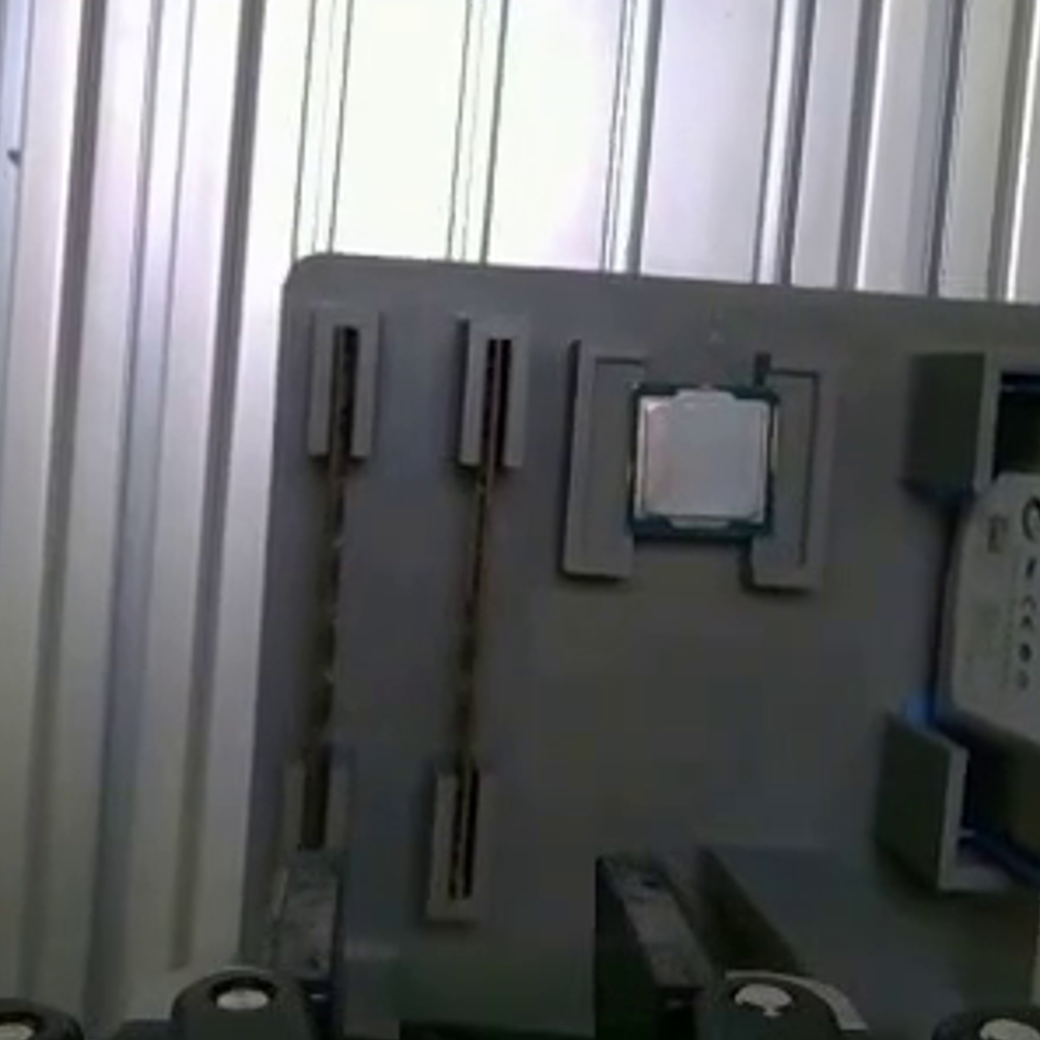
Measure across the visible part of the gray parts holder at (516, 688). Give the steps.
Real size ~ 16.9 cm
Edge pixels: (262, 639), (926, 681)
Size in pixels = sqrt((926 - 262)**2 + (681 - 639)**2) = 665 px
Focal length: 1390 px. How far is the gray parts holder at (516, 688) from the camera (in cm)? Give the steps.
Depth = focal length * real size / size in pixels = 1390 * 16.9 / 665 = 35.3 cm
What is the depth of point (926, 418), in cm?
33.7
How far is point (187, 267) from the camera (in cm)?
34.8
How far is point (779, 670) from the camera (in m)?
0.350
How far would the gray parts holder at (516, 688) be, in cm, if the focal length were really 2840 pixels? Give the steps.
Depth = focal length * real size / size in pixels = 2840 * 16.9 / 665 = 72.2 cm
